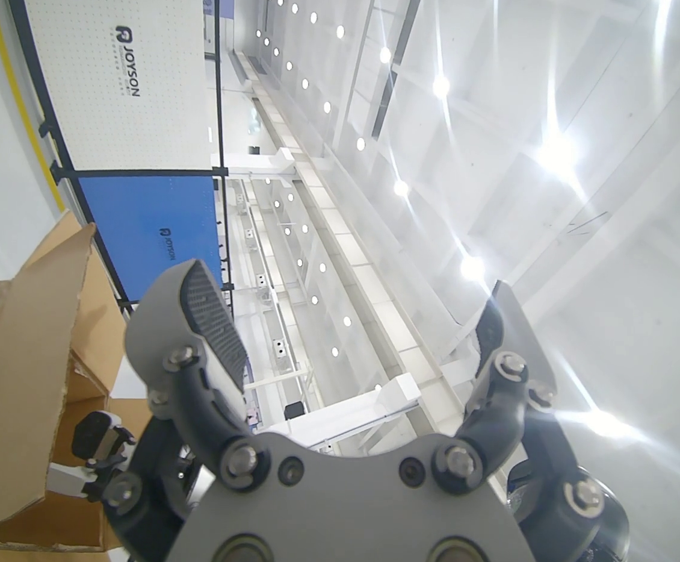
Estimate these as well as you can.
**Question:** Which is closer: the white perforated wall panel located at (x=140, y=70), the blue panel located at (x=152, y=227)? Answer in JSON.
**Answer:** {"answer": "white perforated wall panel"}

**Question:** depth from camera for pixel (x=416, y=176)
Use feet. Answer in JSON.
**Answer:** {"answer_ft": 18.1}

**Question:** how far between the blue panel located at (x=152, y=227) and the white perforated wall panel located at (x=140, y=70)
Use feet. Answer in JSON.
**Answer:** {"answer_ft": 4.0}

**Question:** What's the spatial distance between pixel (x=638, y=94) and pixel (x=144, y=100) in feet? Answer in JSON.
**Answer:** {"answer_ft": 15.2}

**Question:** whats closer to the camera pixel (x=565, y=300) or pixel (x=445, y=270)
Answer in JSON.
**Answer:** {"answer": "pixel (x=565, y=300)"}

